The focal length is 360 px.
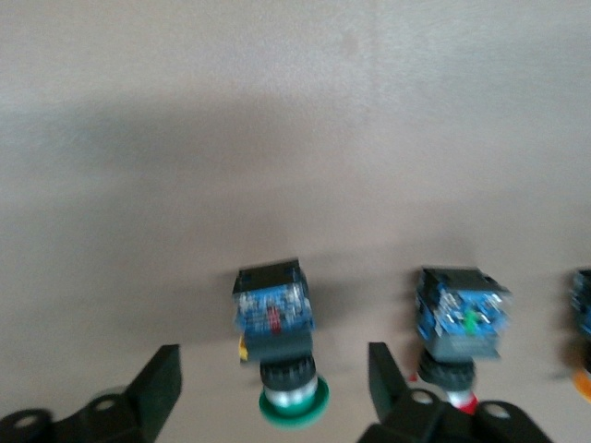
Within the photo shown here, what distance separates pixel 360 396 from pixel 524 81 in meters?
0.194

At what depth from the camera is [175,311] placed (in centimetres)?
19.4

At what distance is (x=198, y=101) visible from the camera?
160mm

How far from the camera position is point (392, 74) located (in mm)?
161

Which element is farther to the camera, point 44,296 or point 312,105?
point 44,296

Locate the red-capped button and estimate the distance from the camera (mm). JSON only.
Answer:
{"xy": [460, 324], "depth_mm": 174}

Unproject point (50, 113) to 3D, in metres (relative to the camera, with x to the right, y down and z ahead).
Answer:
(-0.110, -0.049, 0.158)

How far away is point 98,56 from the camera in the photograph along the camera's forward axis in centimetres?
15.2

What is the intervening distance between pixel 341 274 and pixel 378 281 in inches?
0.83

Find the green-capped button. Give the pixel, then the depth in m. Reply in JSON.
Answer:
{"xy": [282, 355], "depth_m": 0.168}

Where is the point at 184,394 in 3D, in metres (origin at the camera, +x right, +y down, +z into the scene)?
(-0.068, 0.103, 0.212)

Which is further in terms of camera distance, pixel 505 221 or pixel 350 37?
pixel 505 221

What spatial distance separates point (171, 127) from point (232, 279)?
0.081m

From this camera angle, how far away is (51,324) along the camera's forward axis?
0.191 m

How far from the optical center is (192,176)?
17.0 cm

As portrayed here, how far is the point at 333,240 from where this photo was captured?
0.185m

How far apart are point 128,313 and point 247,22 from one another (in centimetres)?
15.7

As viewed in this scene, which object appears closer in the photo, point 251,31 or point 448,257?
point 251,31

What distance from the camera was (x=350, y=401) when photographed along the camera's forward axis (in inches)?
8.70
